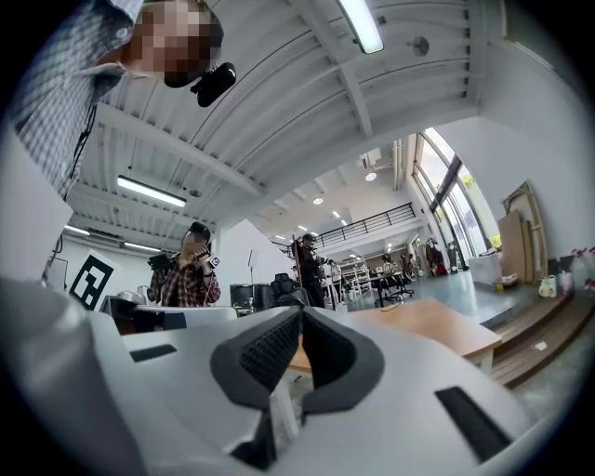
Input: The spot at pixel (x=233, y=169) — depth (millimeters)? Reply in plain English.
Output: Measured from the camera, the spot at pixel (x=233, y=169) is 1942 mm away.
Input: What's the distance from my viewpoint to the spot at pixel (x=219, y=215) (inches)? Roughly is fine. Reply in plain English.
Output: The estimated depth of the spot at pixel (x=219, y=215) from the camera is 120 in.
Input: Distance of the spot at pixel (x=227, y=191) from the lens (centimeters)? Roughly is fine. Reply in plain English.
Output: The distance from the camera to the spot at pixel (x=227, y=191) is 240 cm.
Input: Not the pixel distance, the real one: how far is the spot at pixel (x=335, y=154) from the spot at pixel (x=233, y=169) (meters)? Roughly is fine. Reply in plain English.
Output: As the crow flies, the spot at pixel (x=335, y=154) to the spot at pixel (x=233, y=169) is 1.54 m.
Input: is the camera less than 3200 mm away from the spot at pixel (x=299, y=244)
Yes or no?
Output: yes
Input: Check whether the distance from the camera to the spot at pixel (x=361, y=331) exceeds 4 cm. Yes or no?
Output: yes
